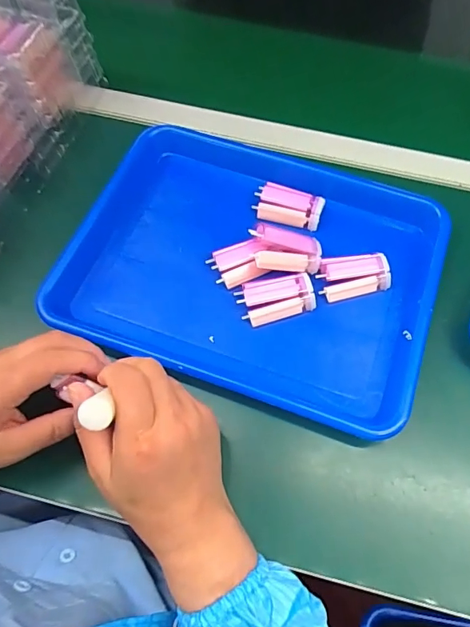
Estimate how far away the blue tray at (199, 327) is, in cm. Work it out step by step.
Edge pixels: (83, 220), (427, 341)
Actual size ≈ 34.3 cm
Size in the image = √((427 − 83)² + (341 − 220)²) = 365 px
Focal length ≈ 450 px
Distance = focal length × actual size ÷ size in the image = 450 × 34.3 ÷ 365 = 42.3 cm
